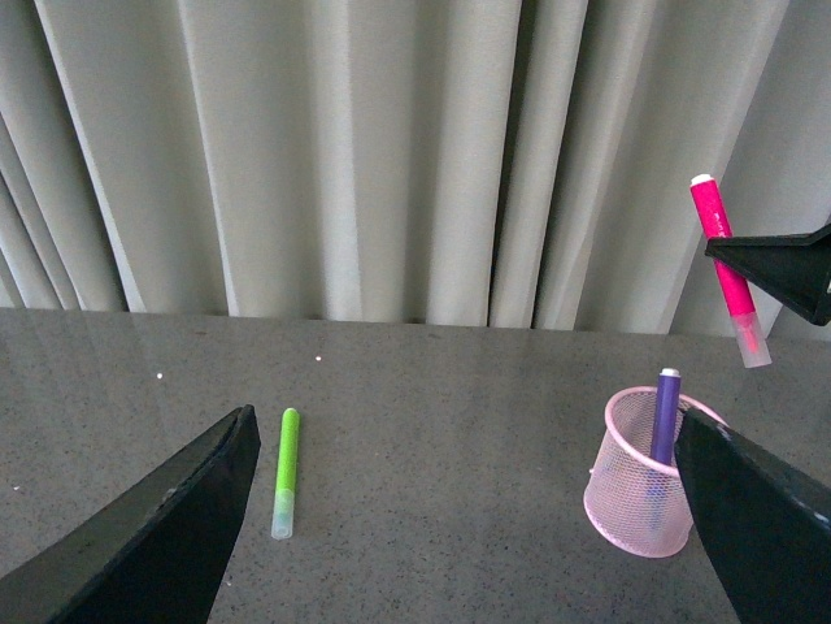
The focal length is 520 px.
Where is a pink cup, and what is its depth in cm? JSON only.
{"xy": [640, 475], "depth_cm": 35.3}
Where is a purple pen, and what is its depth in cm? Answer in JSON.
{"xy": [666, 414], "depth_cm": 38.5}
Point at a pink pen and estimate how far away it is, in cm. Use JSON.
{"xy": [726, 272], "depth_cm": 30.1}
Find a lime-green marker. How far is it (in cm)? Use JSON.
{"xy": [285, 469], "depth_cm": 43.1}
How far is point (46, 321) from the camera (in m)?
0.634
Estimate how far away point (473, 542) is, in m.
0.393
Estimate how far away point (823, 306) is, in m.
0.256
